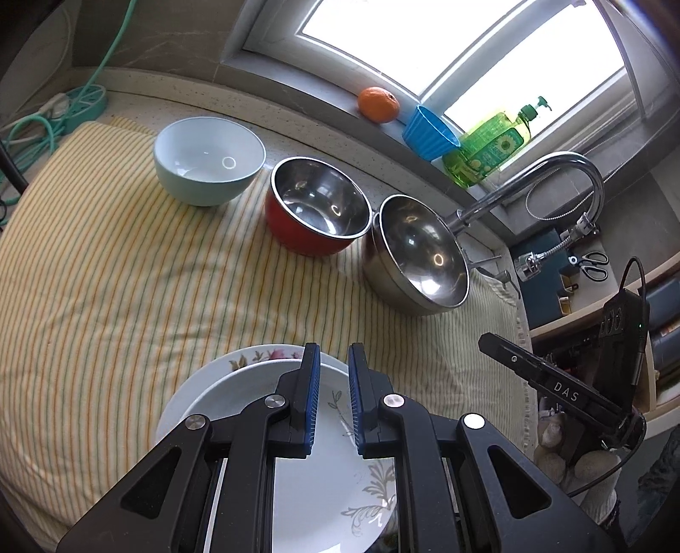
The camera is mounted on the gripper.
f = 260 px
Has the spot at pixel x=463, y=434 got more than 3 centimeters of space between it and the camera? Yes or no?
yes

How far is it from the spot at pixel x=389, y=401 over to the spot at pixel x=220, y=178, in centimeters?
about 24.5 centimeters

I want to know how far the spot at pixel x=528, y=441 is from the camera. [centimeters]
about 38.1 centimeters

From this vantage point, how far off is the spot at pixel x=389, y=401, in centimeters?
about 7.7 centimeters

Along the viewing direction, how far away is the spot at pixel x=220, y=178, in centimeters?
about 22.8 centimeters

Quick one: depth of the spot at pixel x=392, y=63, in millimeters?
about 379 millimeters

